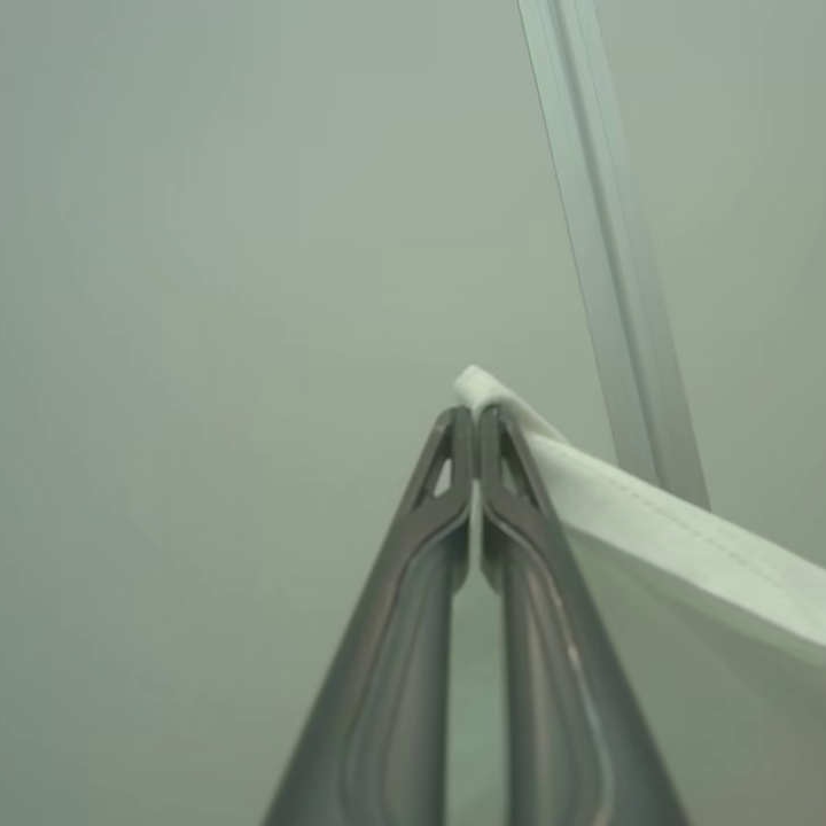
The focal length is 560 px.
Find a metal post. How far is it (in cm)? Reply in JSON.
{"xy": [612, 252], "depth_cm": 44.6}
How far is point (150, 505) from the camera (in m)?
0.36
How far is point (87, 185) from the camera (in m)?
0.38
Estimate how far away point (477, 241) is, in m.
0.44
